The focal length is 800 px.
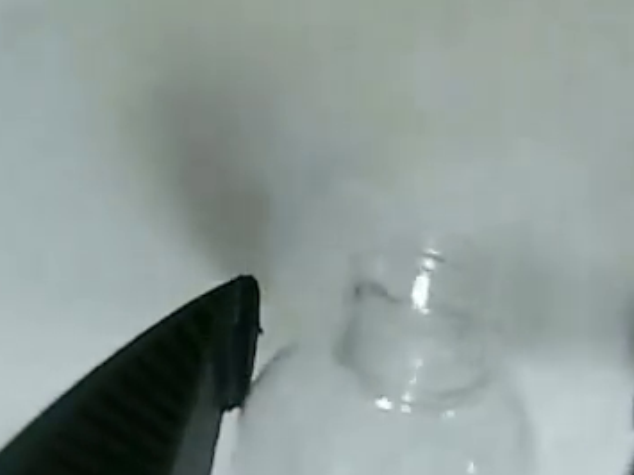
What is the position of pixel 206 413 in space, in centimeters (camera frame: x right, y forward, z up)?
(-1.6, 11.5, -2.5)

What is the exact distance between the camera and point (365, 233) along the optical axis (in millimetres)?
136

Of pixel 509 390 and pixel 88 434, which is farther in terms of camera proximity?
pixel 509 390

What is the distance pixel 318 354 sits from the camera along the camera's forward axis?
148 millimetres

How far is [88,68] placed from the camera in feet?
0.43

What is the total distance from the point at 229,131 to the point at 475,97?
0.04 meters

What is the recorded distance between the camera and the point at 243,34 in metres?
0.12

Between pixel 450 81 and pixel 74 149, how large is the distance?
6.5 cm

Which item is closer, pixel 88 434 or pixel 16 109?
pixel 88 434

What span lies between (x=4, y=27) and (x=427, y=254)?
7.9 cm

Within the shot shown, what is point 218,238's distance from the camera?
0.466 feet

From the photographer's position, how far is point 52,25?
0.426 ft

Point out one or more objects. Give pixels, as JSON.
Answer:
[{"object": "clear bottle", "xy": [400, 411]}]

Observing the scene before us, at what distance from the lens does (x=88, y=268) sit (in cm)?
15.0

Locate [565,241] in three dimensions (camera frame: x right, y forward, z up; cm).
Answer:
(4.0, 13.0, -0.1)

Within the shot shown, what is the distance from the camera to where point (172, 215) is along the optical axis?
0.14 metres

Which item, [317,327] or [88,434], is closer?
[88,434]
